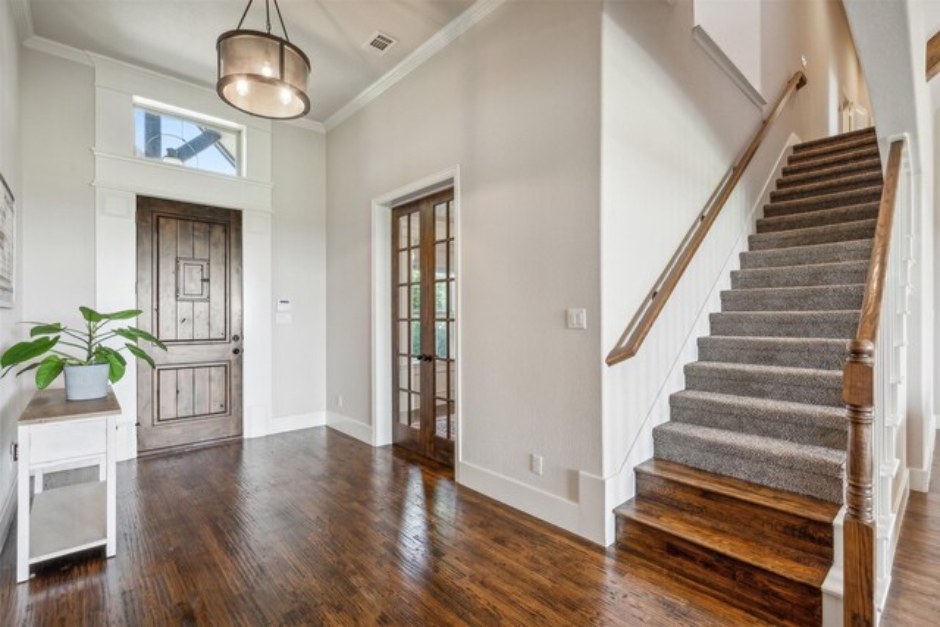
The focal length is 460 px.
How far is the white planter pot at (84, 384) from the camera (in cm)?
254.9
